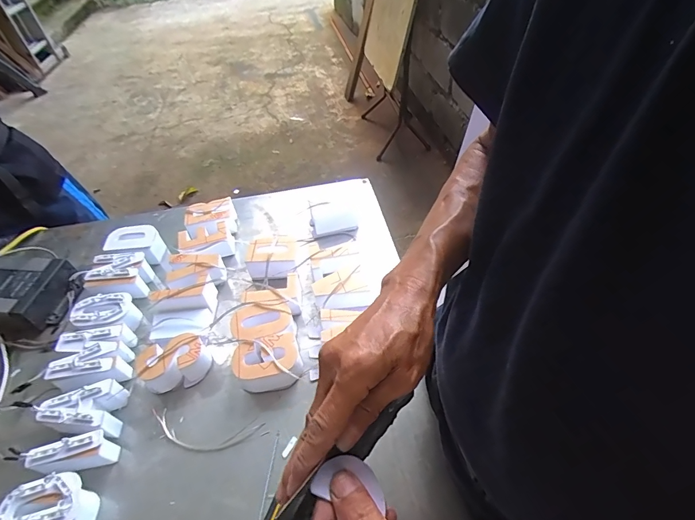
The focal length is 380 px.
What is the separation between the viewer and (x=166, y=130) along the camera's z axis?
2.424m

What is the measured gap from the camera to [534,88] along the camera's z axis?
27.0 centimetres

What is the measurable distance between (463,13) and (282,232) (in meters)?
1.419

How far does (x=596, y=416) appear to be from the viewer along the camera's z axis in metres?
0.268

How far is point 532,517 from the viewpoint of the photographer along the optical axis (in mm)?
270

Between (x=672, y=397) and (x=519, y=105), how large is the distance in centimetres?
22.6

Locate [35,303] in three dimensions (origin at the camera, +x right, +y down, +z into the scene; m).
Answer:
(-0.483, 0.067, 0.583)

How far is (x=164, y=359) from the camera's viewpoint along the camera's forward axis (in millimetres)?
497

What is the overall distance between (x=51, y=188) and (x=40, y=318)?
0.327 metres

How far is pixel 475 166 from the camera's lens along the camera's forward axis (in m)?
0.392

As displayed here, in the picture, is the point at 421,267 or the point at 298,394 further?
the point at 298,394

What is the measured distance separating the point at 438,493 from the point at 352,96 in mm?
2673

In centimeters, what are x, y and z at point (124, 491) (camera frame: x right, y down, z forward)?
(-26.3, 27.2, 44.3)

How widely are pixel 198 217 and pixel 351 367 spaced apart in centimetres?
53.6

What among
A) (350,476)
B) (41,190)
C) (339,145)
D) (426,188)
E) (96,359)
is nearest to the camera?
(350,476)

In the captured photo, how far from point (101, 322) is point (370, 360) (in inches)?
18.61

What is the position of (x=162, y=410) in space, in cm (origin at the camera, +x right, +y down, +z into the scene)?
(-24.4, 19.8, 49.5)

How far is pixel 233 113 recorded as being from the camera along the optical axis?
2.684m

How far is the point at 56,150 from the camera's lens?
2183 millimetres

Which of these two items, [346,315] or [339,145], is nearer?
[346,315]

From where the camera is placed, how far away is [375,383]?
25.0 cm

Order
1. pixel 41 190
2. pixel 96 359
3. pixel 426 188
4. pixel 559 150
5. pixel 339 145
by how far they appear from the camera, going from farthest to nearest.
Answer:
1. pixel 339 145
2. pixel 426 188
3. pixel 41 190
4. pixel 96 359
5. pixel 559 150

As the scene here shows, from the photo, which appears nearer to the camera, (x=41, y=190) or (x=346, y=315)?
(x=346, y=315)
